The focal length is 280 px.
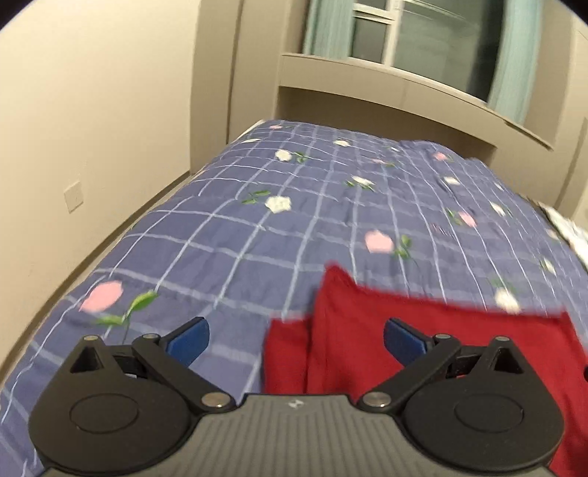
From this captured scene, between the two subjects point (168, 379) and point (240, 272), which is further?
point (240, 272)

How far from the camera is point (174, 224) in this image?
13.69 inches

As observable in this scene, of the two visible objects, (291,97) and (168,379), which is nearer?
(168,379)

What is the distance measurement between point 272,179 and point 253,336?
343 mm

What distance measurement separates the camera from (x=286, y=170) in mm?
559

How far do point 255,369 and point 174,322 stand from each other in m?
0.085

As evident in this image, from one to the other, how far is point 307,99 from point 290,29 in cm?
47.5

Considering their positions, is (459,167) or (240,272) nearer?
(240,272)

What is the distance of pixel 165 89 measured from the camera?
3.921 ft

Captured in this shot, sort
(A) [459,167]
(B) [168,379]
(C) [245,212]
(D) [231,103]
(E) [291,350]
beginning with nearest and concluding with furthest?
(B) [168,379], (E) [291,350], (C) [245,212], (A) [459,167], (D) [231,103]

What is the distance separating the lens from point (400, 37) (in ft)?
5.271

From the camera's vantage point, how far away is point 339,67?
1.273 metres

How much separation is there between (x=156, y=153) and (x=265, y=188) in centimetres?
114.2

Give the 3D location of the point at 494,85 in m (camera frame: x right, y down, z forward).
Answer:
(1.508, -1.193, 1.417)

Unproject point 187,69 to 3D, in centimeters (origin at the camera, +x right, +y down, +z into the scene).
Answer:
(-62.9, -101.0, 131.2)

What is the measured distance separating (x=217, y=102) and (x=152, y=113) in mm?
432

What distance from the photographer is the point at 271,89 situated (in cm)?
138.7

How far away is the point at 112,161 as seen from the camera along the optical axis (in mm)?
982

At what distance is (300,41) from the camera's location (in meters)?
1.568

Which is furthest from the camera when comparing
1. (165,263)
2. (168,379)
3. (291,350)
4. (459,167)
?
(459,167)

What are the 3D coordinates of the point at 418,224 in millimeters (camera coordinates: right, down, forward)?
(219, -27, 450)

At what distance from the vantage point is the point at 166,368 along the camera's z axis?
0.230ft

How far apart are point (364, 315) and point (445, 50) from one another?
2408 mm
